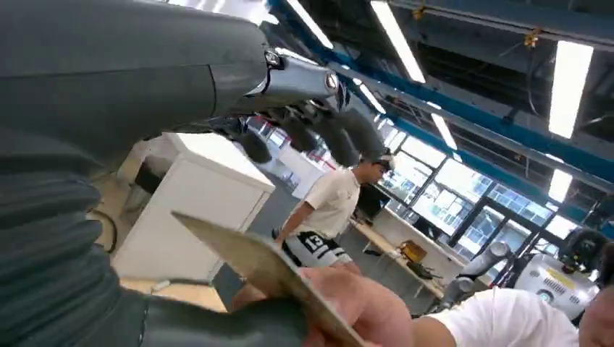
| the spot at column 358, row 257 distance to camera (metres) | 2.08 |
